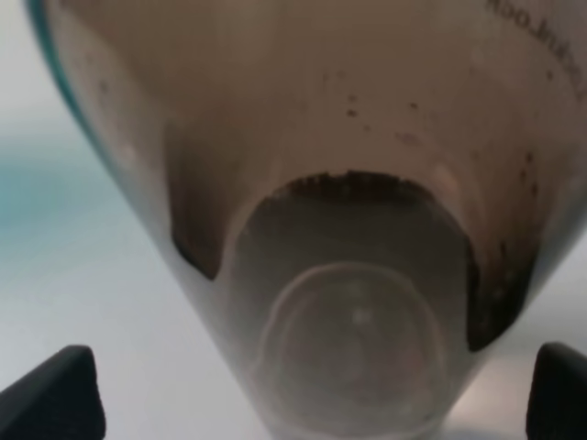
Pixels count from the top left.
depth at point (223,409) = 8 in
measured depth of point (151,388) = 8 in
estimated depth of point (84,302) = 8 in
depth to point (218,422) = 7 in
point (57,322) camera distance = 8 in
